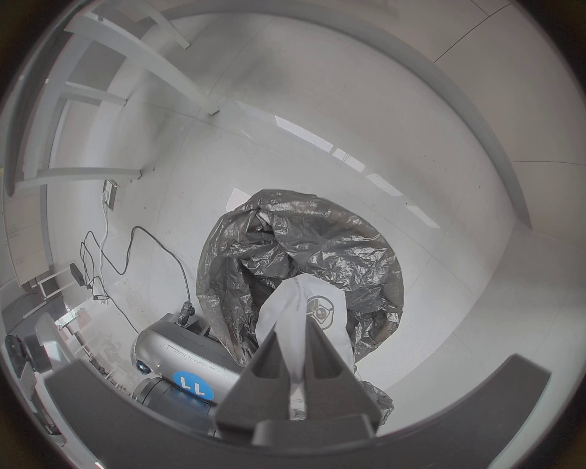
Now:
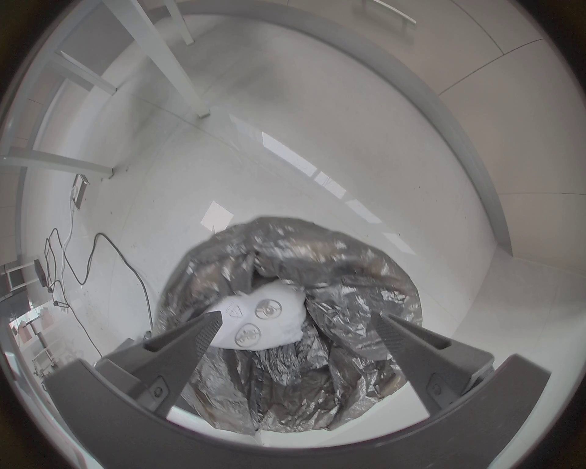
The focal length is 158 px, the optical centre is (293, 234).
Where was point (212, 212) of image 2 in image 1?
[235, 196]
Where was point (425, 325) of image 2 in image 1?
[441, 297]
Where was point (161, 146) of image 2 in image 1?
[182, 144]
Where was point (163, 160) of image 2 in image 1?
[185, 156]
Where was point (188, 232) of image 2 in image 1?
[216, 215]
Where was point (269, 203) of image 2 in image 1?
[282, 183]
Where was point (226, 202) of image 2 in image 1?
[246, 185]
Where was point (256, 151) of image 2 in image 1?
[267, 138]
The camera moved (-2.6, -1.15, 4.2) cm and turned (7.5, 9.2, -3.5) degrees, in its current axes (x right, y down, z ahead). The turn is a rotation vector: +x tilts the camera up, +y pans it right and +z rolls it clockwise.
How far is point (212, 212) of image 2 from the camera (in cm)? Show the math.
Match in image 1: (235, 196)
Lens distortion: too large to triangulate
Estimated depth ≈ 31.1 cm
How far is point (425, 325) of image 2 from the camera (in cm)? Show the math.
Match in image 1: (441, 297)
Lens distortion: too large to triangulate
Estimated depth ≈ 41.2 cm
